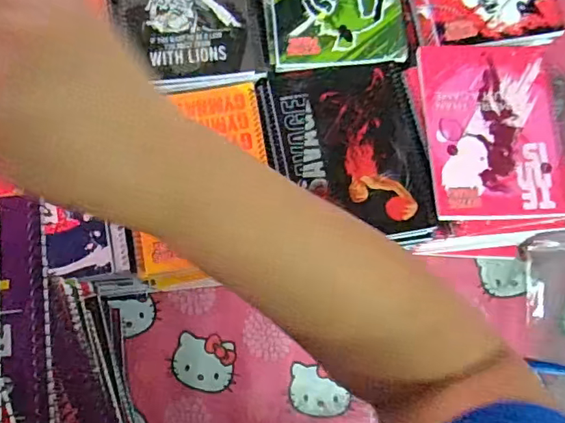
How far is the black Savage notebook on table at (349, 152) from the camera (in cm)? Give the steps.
Endpoints: (392, 63), (392, 239)
Real span ≈ 19.4 cm
Span in pixels = 239 - 63 = 176 px
Focal length ≈ 510 px
Distance from the camera = focal length × real span / span in pixels = 510 × 19.4 / 176 = 56.2 cm
